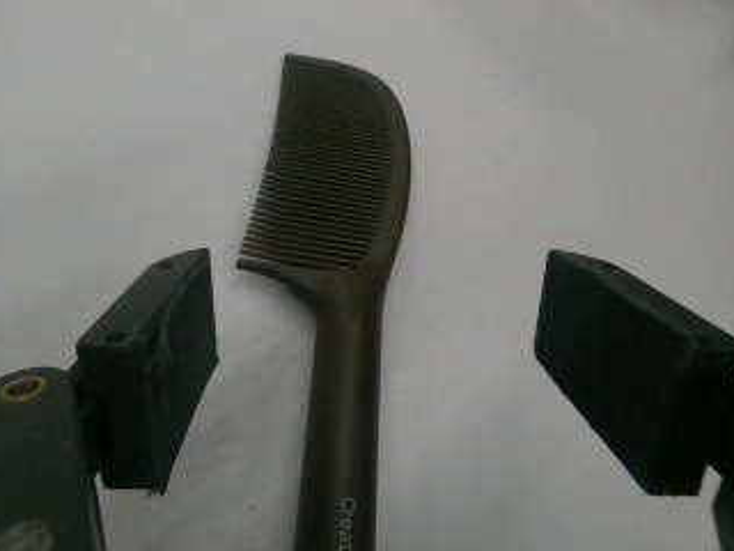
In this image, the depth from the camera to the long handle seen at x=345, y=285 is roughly 0.152 meters.
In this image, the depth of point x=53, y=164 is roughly 0.149 meters.
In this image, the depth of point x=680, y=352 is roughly 0.072 meters.
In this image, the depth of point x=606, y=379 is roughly 0.086 meters.
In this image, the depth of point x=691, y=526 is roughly 0.161 meters.
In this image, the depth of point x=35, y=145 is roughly 0.150 meters.
